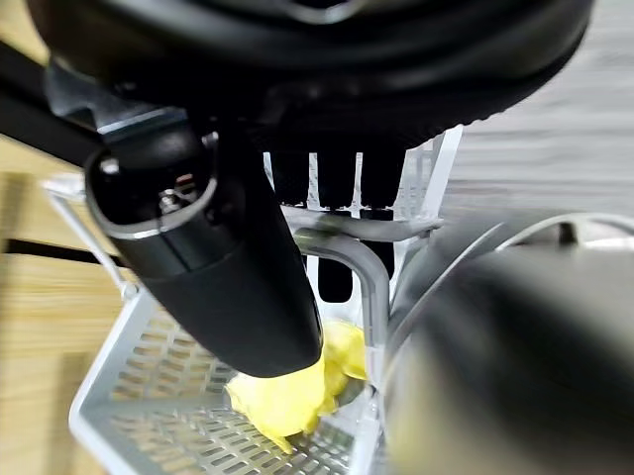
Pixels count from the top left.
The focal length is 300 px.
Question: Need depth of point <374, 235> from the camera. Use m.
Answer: 0.108 meters from the camera.

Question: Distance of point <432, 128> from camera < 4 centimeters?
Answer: no

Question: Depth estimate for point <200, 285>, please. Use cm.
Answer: 6.0 centimeters or so.

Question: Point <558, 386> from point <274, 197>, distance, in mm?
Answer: Around 98 millimeters.

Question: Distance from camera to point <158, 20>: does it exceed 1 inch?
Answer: yes

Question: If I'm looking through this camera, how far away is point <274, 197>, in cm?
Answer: Roughly 6.9 centimeters.

